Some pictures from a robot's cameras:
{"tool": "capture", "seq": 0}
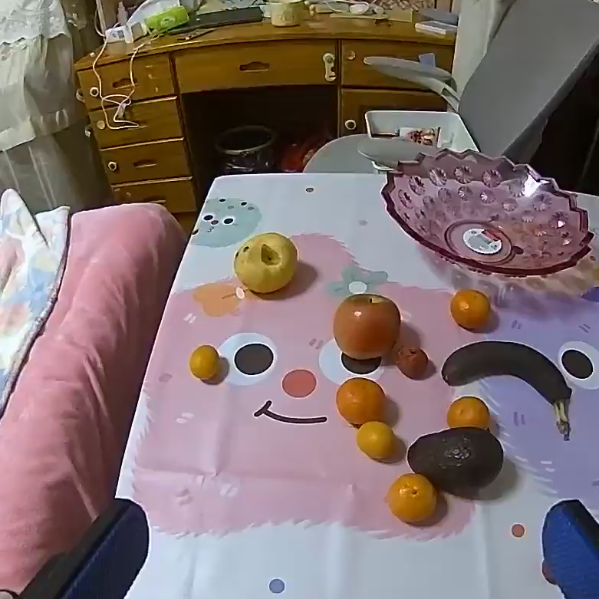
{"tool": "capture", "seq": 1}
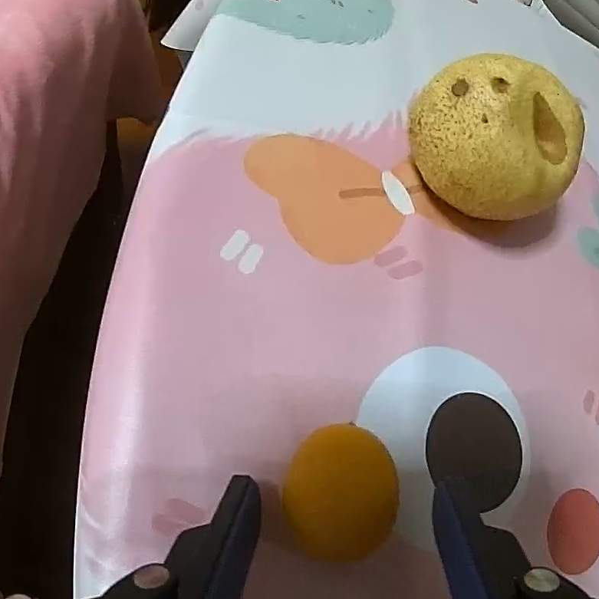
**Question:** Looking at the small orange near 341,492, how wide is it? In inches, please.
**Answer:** 1.2 inches.

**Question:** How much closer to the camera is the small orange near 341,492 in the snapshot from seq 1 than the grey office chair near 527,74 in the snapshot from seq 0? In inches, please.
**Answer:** 24.6 inches.

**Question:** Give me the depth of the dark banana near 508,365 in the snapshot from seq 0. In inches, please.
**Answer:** 18.3 inches.

